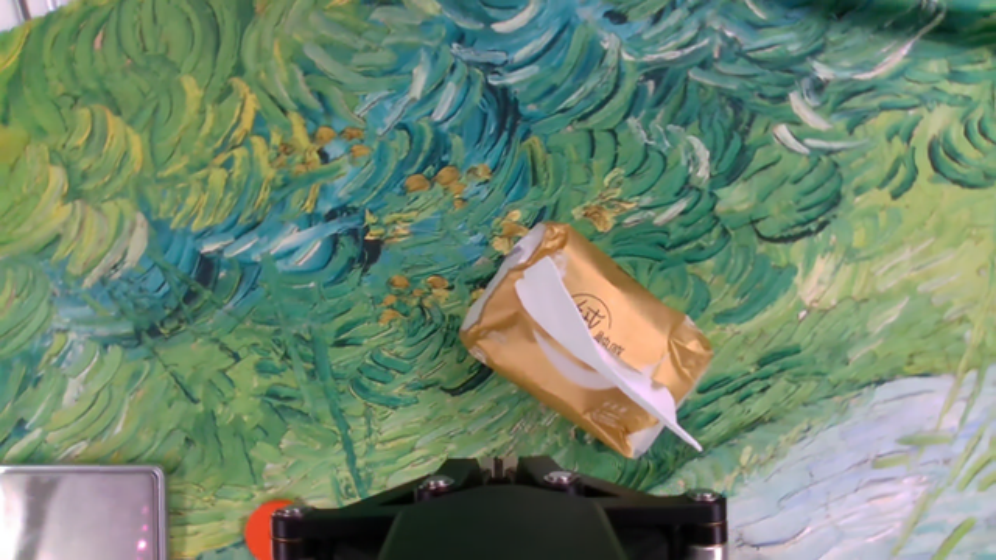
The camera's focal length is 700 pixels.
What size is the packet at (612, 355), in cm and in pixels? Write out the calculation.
Physical size ≈ 12.8 cm
Edges: (496, 273), (678, 402)
Apparent size = √((678 - 496)² + (402 - 273)²) = 223 px
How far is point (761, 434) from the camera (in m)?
0.47
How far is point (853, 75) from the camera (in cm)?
46.9
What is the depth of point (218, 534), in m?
0.45
